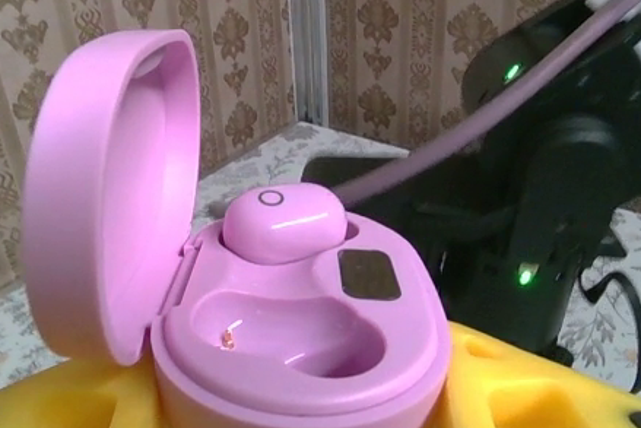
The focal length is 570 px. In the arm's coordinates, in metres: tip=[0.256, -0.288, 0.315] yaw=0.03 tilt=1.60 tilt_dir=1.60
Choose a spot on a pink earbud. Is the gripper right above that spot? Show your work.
Pink earbud: at (278, 225)
Going straight down, the gripper lands at: (299, 355)
Offset right in the picture ≈ -0.002 m
Offset up in the picture ≈ 0.004 m
Picture right, in the arm's axes = (cos(yaw), sin(yaw)) = (cos(0.03), sin(0.03)) = (1.000, 0.030)
Picture up, in the arm's axes = (-sin(yaw), cos(yaw)) = (-0.030, 1.000)
Move = offset right * picture right + offset up * picture up = -0.002 * (1.000, 0.030) + 0.004 * (-0.030, 1.000) = (-0.002, 0.004) m
Target = tip + move = (0.256, -0.288) + (-0.002, 0.004) = (0.254, -0.284) m
Distance to move = sqrt((-0.002)^2 + 0.004^2) = 0.004 m
Lined up (within 0.02 m)? 0.004 < 0.02, so yes
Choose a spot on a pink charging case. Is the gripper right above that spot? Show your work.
Pink charging case: at (291, 322)
Going straight down, the gripper lands at: (299, 355)
Offset right in the picture ≈ 0.000 m
Offset up in the picture ≈ -0.010 m (measured parallel to the ground, though from here the point appears above the landing spot)
Picture right, in the arm's axes = (cos(yaw), sin(yaw)) = (cos(0.03), sin(0.03)) = (1.000, 0.030)
Picture up, in the arm's axes = (-sin(yaw), cos(yaw)) = (-0.030, 1.000)
Move = offset right * picture right + offset up * picture up = 0.000 * (1.000, 0.030) + (-0.010) * (-0.030, 1.000) = (0.000, -0.010) m
Target = tip + move = (0.256, -0.288) + (0.000, -0.010) = (0.256, -0.298) m
Distance to move = sqrt(0.000^2 + (-0.010)^2) = 0.010 m
Lined up (within 0.02 m)? 0.010 < 0.02, so yes
